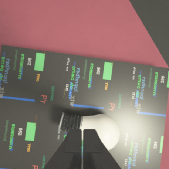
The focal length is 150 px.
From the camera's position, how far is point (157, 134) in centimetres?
22.9

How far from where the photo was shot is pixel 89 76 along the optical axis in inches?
8.71

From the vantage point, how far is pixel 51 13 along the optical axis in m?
0.250

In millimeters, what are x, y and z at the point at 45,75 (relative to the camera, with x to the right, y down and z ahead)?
(-55, -12, 215)

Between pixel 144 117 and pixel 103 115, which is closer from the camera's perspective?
pixel 103 115

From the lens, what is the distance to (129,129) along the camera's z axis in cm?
22.5

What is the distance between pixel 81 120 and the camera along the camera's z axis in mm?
188

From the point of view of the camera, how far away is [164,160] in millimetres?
262

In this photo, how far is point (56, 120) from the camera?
8.48 inches

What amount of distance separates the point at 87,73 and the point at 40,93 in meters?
0.071

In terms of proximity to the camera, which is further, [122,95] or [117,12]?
[117,12]

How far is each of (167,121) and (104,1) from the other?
0.748 feet

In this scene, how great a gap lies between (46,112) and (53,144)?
0.045m

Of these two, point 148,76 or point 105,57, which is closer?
point 148,76

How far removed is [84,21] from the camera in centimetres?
25.5

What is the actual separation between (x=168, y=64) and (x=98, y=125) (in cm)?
17.5

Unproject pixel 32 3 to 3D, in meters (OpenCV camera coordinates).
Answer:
(-0.083, -0.131, 0.248)

